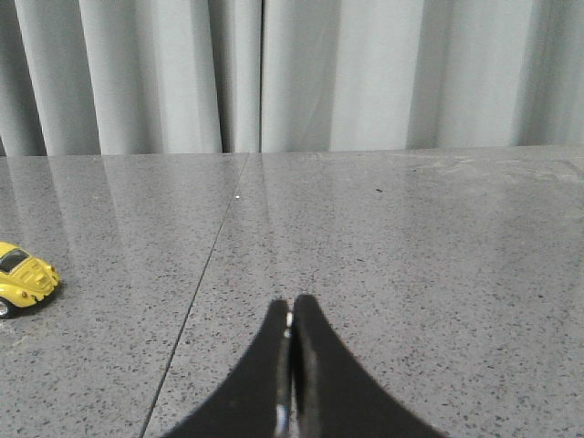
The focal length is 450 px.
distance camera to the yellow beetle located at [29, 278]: 0.304 meters.
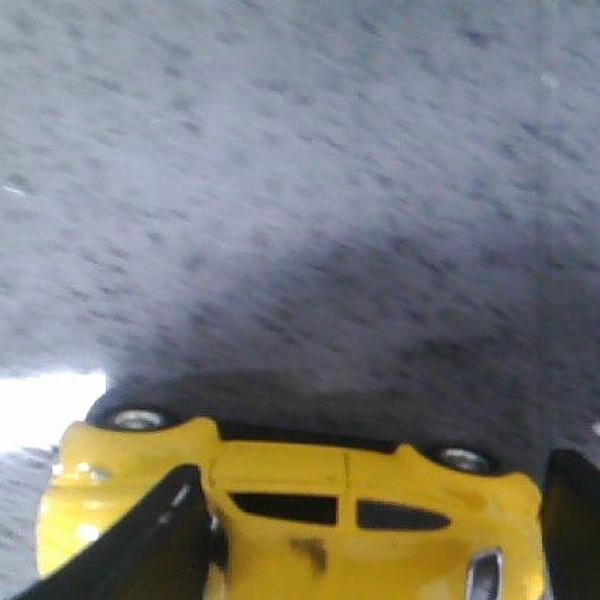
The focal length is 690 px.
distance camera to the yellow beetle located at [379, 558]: 0.112 meters.
